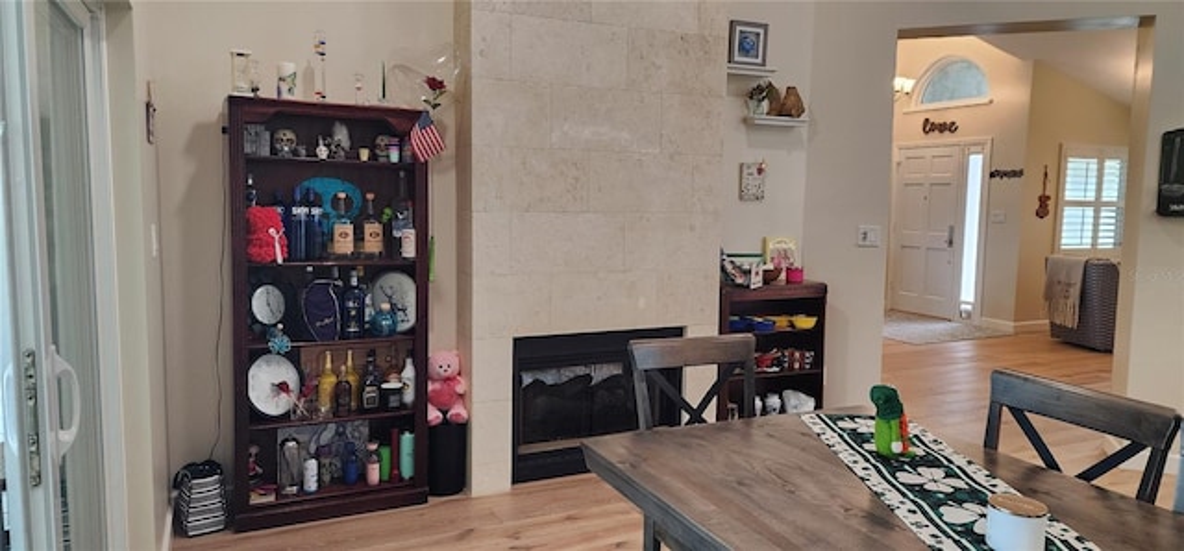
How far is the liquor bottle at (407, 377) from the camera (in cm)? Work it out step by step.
Opposite edges: (407, 356), (409, 406)
Real size ≈ 22.9 cm
Size in the image = √((409 - 407)² + (406 - 356)²) = 50 px
Focal length ≈ 780 px
Depth = focal length · real size / size in the image = 780 · 22.9 / 50 = 357.2 cm
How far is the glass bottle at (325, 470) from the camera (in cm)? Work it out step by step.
Opposite edges: (322, 445), (326, 487)
Real size ≈ 19.1 cm
Size in the image = √((326 - 322)² + (487 - 445)²) = 42 px
Depth = focal length · real size / size in the image = 780 · 19.1 / 42 = 354.7 cm
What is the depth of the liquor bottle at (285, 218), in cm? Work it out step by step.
Opposite edges: (287, 193), (288, 253)
Real size ≈ 25.0 cm
Size in the image = √((288 - 287)² + (253 - 193)²) = 60 px
Depth = focal length · real size / size in the image = 780 · 25.0 / 60 = 325.0 cm
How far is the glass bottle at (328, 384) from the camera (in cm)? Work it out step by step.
Opposite edges: (330, 350), (324, 417)
Real size ≈ 29.8 cm
Size in the image = √((330 - 324)² + (417 - 350)²) = 67 px
Depth = focal length · real size / size in the image = 780 · 29.8 / 67 = 346.9 cm
